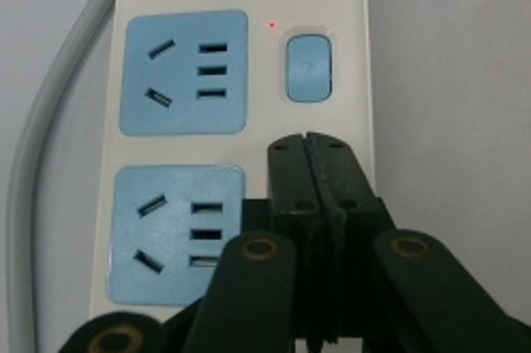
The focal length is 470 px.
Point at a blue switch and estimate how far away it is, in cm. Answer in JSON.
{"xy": [307, 65], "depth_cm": 12.1}
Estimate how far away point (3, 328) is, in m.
0.147
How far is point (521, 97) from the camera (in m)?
0.139
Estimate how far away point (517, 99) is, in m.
0.139
